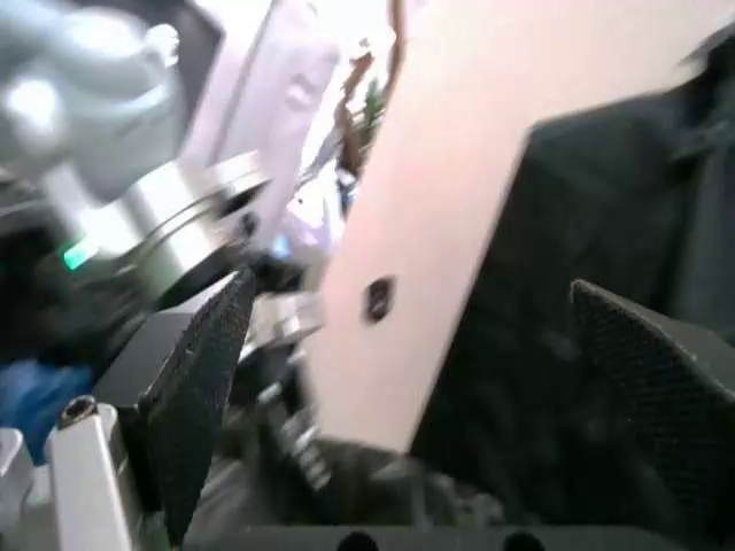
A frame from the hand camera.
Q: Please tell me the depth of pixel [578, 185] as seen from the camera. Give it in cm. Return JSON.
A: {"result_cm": 37.8}
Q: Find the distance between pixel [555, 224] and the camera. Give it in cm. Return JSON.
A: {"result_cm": 38.6}
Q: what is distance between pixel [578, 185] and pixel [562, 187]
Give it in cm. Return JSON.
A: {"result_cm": 1.5}
